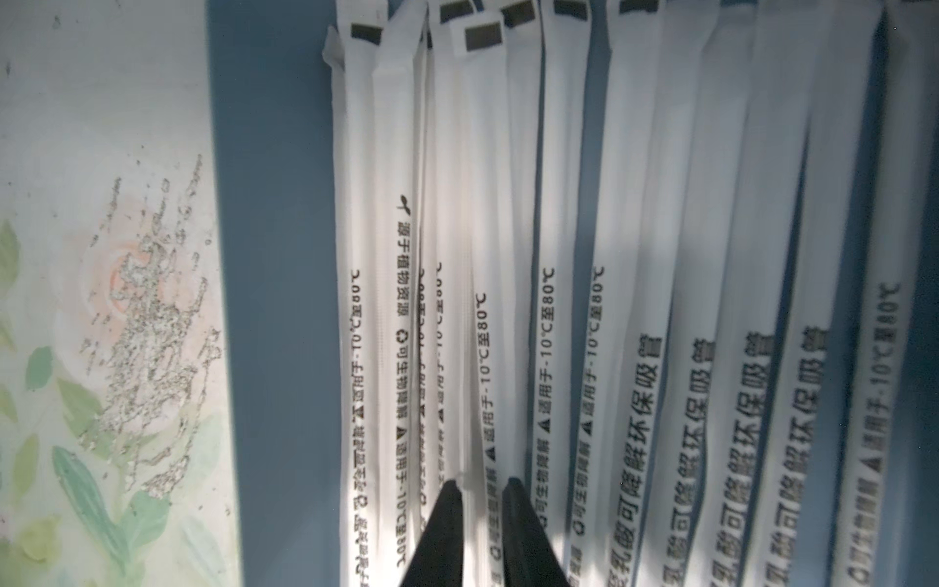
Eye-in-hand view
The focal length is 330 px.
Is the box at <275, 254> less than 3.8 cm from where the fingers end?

no

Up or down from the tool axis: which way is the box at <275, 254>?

up

